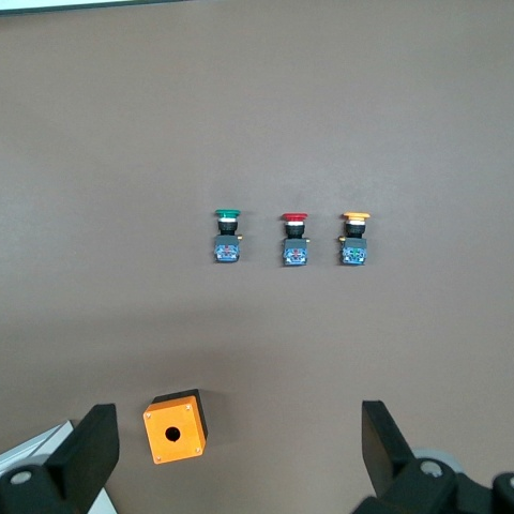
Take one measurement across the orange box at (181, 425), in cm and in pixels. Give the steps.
Physical span ≈ 8.1 cm
Edge pixels: (147, 433), (204, 421)
Span in pixels = √((204 − 147)² + (433 − 421)²) = 58 px
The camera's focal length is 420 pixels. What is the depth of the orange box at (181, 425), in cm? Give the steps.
Depth = focal length × physical span ÷ span in pixels = 420 × 8.1 ÷ 58 = 58.7 cm
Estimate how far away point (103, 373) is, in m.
0.648
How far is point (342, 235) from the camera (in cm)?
63.9
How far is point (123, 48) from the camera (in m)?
0.627
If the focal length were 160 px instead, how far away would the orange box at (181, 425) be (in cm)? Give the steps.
Depth = focal length × physical span ÷ span in pixels = 160 × 8.1 ÷ 58 = 22.3 cm
